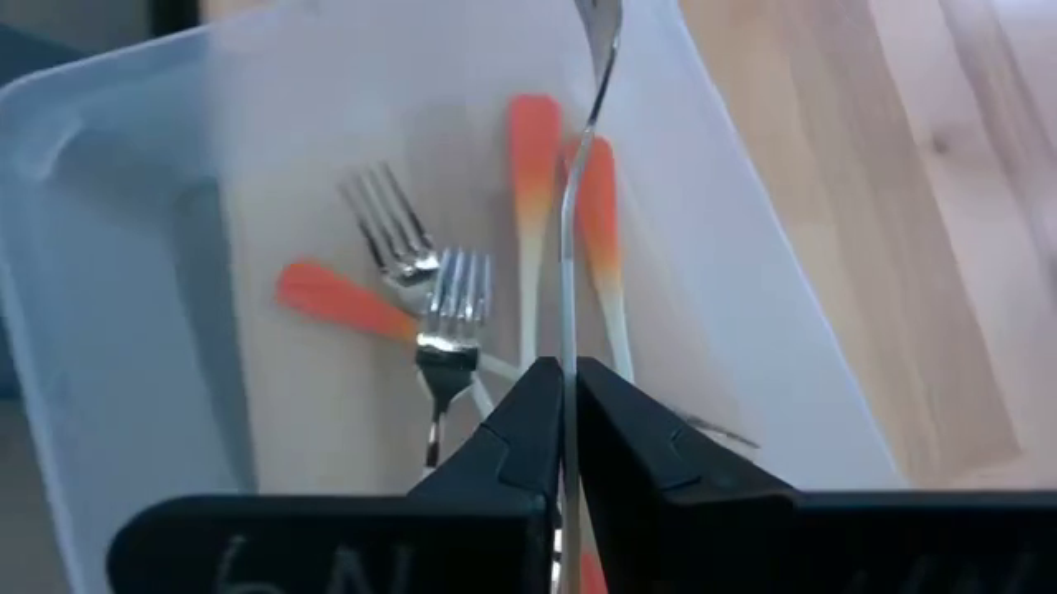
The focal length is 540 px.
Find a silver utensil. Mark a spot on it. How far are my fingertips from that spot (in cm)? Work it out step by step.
Where the fingertips would meet: at (578, 384), depth: about 10.9 cm
Silver utensil: at (459, 296), depth: about 19.1 cm
Forward = object depth - fingertip depth = 19.1 - 10.9 = 8.2 cm
Right of the fingertips: about -3.4 cm
Down from the fingertips: about -1.7 cm
Total distance = sqrt(forward^2 + right^2 + down^2) = sqrt(8.2^2 + (-3.4)^2 + (-1.7)^2) = 9.0 cm
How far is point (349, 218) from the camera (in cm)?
20.1
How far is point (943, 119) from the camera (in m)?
0.218
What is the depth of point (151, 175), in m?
0.196
